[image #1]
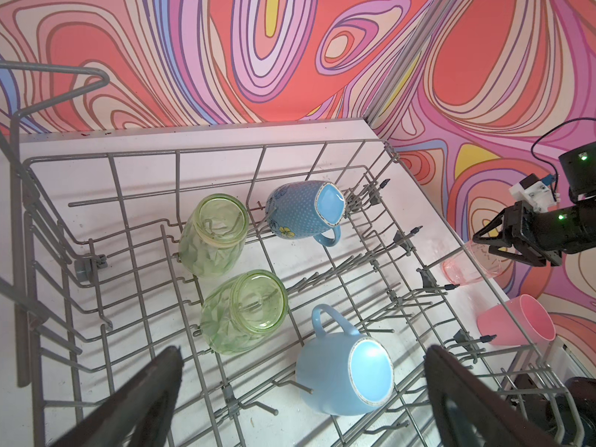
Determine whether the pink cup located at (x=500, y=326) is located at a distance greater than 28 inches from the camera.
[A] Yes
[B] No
[B]
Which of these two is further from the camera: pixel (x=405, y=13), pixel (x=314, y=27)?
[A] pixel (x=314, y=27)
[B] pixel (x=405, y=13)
[B]
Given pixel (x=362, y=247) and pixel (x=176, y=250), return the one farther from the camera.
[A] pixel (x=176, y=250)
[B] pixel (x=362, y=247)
[B]
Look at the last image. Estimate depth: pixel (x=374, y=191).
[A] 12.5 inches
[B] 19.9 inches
[B]
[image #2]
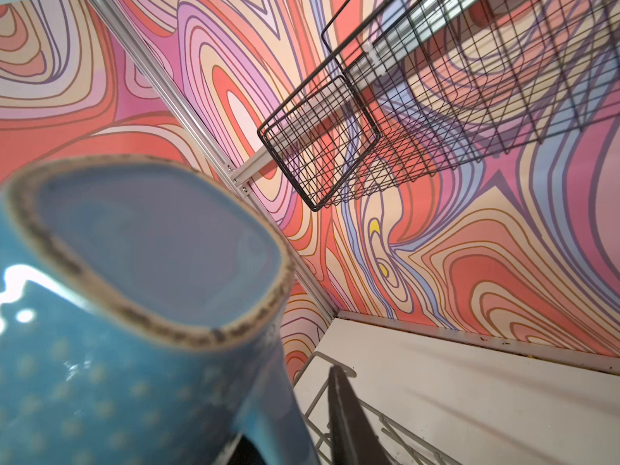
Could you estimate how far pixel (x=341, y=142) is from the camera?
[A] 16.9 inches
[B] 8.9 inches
[A]
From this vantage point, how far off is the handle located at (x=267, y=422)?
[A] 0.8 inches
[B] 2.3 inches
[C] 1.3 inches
[B]
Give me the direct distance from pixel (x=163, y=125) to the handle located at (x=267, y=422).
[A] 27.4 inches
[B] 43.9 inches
[A]
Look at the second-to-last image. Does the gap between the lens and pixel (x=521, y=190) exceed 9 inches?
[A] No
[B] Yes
[B]
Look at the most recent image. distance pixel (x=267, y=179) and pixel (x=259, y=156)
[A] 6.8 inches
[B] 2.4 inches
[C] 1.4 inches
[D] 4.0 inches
[D]
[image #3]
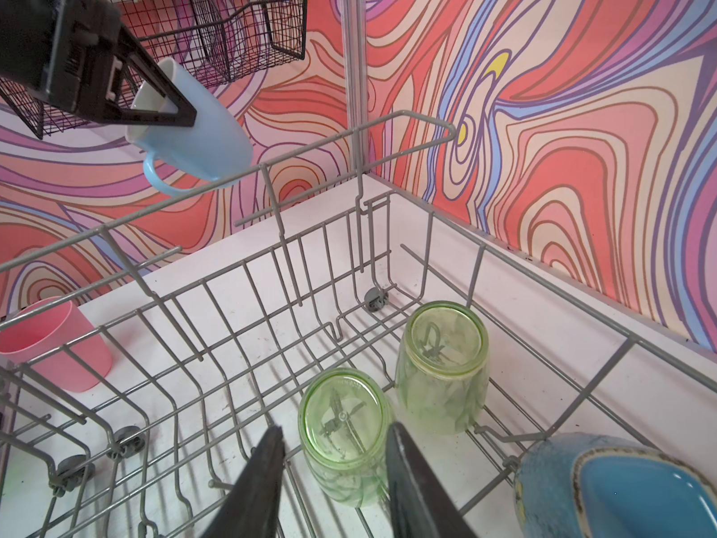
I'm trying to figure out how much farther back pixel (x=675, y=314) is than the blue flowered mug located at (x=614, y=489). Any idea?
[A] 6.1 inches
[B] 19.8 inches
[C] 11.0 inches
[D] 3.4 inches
[C]
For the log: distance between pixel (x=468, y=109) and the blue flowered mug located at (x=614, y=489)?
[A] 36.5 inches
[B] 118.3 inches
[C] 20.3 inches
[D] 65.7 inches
[C]
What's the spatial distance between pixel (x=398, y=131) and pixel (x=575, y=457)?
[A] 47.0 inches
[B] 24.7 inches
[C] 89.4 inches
[B]
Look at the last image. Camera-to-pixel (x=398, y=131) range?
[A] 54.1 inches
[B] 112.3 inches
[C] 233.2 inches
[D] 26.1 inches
[D]
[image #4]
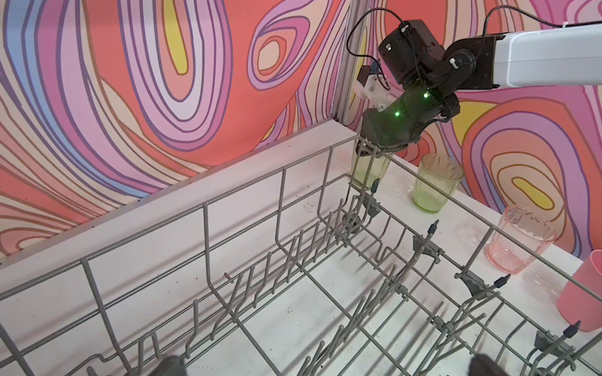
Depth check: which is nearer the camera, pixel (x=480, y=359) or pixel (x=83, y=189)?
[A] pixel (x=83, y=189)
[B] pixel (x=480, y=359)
[B]
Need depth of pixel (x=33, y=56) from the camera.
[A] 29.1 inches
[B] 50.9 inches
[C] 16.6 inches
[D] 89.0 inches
[C]
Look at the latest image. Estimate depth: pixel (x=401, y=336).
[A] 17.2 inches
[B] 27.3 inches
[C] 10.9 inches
[A]
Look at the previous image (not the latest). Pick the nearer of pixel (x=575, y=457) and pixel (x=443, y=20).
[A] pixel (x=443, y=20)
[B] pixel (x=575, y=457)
[B]
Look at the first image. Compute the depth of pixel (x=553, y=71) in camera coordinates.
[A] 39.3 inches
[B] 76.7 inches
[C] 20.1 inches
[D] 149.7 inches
[C]
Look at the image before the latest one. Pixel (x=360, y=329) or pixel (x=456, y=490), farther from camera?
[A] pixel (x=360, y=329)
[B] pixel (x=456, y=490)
[A]
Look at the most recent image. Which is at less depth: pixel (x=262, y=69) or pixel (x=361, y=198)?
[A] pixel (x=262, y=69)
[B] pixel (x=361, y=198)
[B]
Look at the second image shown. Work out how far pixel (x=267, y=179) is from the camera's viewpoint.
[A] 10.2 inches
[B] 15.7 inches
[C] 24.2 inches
[C]
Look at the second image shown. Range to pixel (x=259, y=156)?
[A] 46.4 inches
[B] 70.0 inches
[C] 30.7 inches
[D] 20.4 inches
[D]
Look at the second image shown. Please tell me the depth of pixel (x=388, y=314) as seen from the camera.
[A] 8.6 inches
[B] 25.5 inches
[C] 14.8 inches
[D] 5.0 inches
[B]
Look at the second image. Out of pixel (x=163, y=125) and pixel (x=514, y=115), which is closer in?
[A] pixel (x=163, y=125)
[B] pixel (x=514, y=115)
[B]
